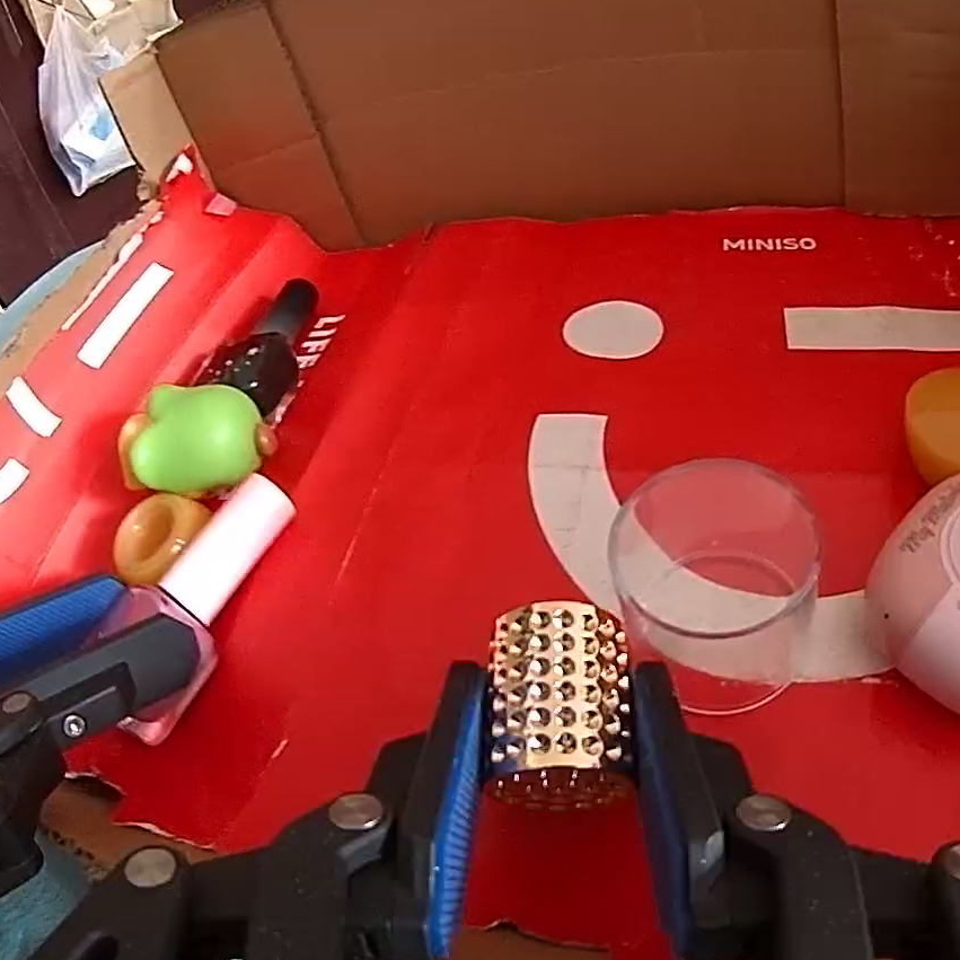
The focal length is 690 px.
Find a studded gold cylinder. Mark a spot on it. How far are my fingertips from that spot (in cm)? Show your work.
Where the fingertips would meet: pixel (561, 698), depth ≈ 12.9 cm
Studded gold cylinder: pixel (562, 730), depth ≈ 10.3 cm
Forward = object depth - fingertip depth = 10.3 - 12.9 = -2.6 cm
Right of the fingertips ≈ 0.0 cm
Down from the fingertips ≈ -0.2 cm
Total distance = √(forward² + right² + down²) = √((-2.6)² + 0.0² + (-0.2)²) = 2.6 cm
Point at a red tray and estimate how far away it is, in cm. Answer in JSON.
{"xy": [417, 588], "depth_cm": 16.4}
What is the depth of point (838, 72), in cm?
19.4
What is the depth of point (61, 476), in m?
0.199
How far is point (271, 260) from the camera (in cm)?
27.5
